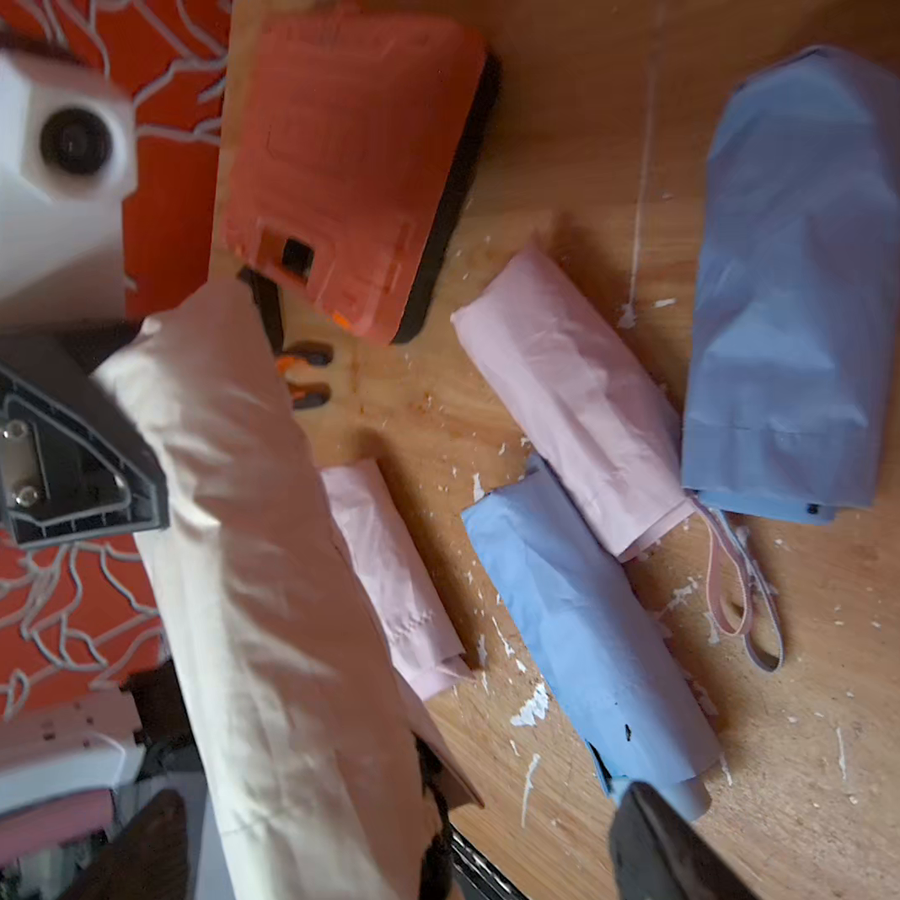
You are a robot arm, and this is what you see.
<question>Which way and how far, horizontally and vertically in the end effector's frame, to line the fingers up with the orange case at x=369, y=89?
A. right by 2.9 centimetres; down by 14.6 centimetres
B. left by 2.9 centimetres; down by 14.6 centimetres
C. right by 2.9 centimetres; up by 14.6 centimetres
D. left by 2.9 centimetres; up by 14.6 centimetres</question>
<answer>D. left by 2.9 centimetres; up by 14.6 centimetres</answer>
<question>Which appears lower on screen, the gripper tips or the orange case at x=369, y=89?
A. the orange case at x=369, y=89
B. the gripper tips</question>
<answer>B. the gripper tips</answer>
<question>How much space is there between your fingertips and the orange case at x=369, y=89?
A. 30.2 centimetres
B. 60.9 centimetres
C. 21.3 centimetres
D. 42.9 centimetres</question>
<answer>D. 42.9 centimetres</answer>
